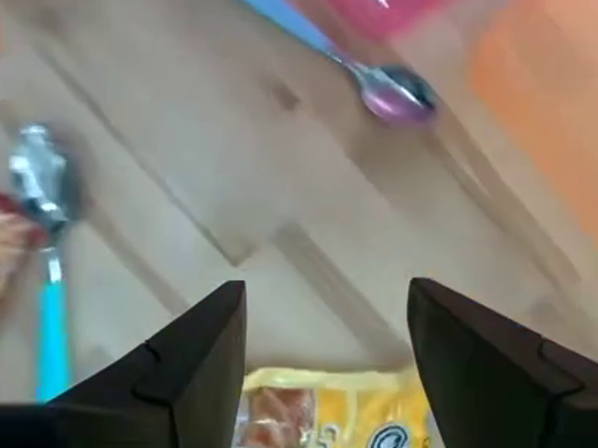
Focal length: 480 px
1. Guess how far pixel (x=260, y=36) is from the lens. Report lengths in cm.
25.9
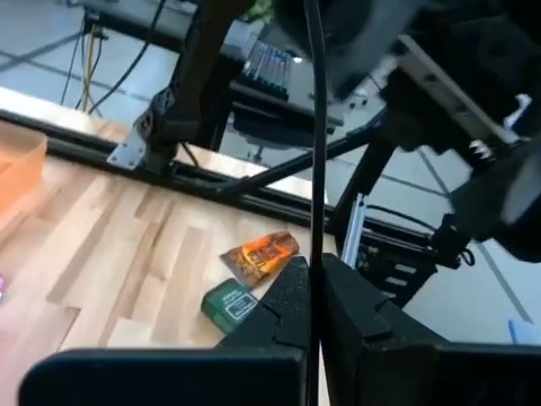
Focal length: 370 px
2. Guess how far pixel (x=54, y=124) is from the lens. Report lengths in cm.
69.2
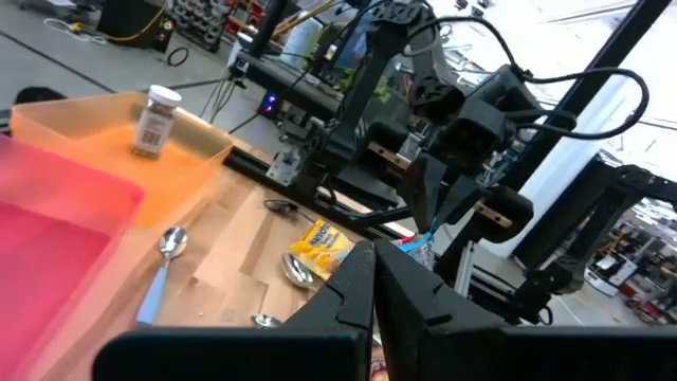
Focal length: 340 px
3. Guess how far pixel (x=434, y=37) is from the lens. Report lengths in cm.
52.3
